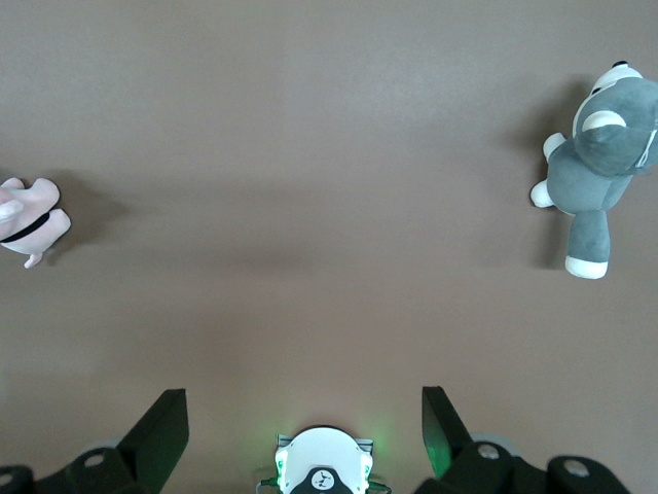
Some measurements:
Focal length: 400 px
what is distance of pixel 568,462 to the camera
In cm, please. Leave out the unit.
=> 9.8
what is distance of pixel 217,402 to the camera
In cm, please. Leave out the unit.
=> 74.8
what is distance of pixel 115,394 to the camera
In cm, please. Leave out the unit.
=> 74.8
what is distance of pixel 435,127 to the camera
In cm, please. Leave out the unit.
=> 59.7
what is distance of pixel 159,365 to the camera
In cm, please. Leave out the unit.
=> 72.7
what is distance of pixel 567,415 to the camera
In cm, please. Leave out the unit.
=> 73.7
